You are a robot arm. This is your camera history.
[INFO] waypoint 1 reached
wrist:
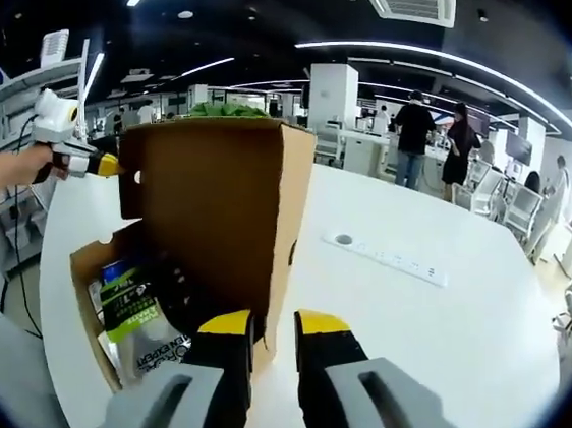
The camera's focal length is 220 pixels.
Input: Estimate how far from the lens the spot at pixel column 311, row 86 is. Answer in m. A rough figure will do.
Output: 4.9 m
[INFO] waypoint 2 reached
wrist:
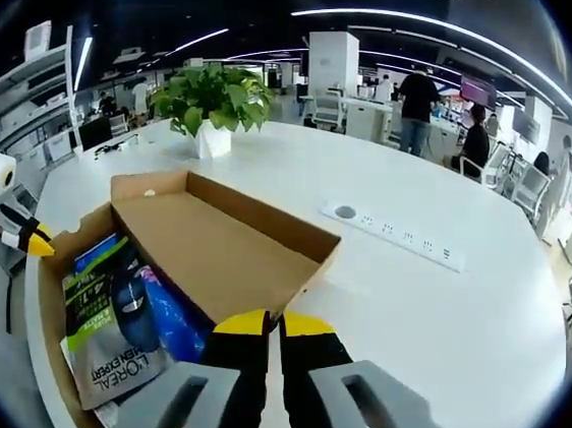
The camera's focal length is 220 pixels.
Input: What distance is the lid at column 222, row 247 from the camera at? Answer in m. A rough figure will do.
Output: 0.2 m
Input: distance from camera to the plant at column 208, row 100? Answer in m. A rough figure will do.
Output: 0.5 m
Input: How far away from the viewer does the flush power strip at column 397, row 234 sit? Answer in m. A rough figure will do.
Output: 0.3 m
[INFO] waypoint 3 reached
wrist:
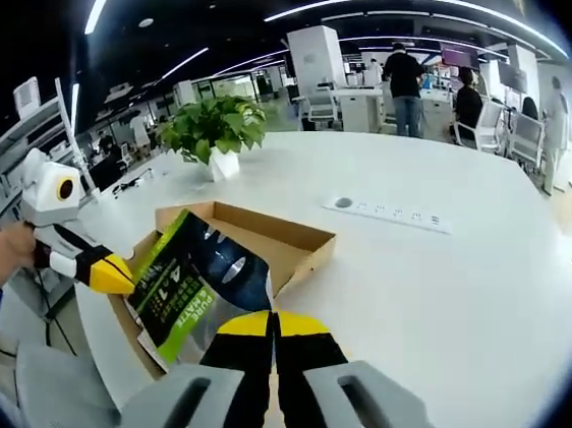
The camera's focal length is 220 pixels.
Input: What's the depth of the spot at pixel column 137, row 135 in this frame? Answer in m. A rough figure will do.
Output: 4.2 m
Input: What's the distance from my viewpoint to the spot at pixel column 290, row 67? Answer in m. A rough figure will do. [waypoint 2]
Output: 5.1 m
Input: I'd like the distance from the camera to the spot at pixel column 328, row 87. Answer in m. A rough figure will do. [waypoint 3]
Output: 2.8 m
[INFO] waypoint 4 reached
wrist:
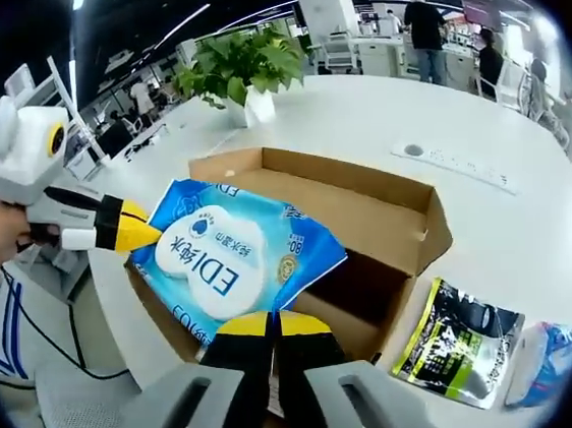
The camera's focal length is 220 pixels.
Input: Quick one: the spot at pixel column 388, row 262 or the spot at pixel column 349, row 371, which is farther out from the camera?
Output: the spot at pixel column 388, row 262
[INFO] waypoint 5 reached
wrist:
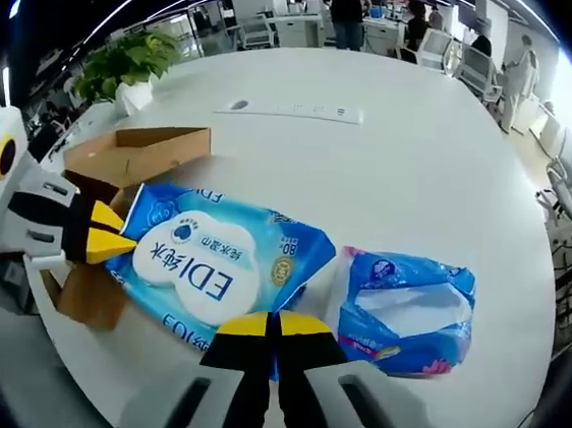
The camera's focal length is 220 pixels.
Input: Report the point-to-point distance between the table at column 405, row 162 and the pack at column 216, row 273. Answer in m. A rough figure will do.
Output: 0.3 m
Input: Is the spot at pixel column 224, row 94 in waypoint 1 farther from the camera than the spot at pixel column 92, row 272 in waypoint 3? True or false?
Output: true
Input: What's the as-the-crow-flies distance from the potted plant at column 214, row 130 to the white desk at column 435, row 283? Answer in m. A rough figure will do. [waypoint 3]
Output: 0.7 m
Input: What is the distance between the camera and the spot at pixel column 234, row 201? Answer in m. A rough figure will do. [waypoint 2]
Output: 0.3 m
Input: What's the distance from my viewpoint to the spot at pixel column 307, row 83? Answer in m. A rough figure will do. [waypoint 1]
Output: 5.3 m
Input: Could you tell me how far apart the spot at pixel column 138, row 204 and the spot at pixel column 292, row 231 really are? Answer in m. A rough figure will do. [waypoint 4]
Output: 0.5 m
